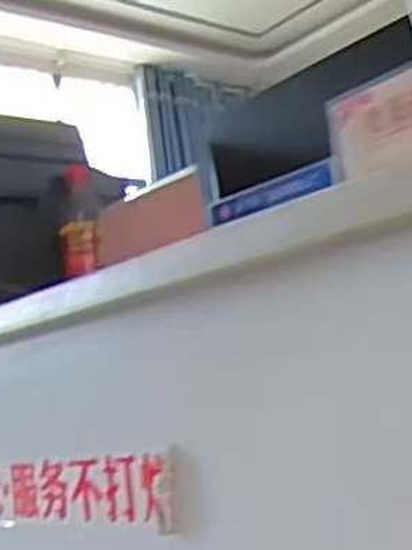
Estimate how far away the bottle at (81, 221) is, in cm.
114.6
